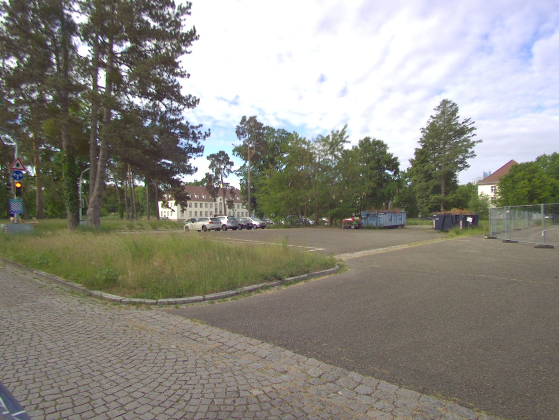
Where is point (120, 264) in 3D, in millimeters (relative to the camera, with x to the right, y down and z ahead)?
(-3864, 1276, 8312)

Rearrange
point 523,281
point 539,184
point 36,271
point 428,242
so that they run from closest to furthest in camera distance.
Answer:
point 523,281 < point 36,271 < point 428,242 < point 539,184

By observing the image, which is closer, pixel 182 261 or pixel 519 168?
pixel 182 261

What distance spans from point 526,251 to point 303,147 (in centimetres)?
2839

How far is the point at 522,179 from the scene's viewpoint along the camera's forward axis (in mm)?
68751

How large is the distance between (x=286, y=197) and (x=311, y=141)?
6538 millimetres

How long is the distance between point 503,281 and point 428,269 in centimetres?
195

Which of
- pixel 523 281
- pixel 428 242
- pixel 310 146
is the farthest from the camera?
pixel 310 146

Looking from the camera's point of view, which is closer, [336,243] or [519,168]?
[336,243]

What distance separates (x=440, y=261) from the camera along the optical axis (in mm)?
11501

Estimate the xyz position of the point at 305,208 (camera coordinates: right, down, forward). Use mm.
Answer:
(2814, -214, 38506)

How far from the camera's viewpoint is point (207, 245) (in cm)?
1008

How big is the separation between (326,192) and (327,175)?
2591 millimetres

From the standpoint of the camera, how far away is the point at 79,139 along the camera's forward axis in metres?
26.0

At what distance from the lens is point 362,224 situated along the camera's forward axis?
36.0m

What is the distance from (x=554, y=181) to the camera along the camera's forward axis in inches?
3014

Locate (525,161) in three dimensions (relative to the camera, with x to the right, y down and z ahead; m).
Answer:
(46.41, -8.91, 67.57)

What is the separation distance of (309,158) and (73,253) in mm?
31400

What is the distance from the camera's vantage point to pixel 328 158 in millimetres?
36968

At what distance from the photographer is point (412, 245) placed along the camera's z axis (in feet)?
60.9

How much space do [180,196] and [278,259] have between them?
4245cm

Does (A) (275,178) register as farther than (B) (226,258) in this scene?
Yes

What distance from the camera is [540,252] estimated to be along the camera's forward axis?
46.0ft
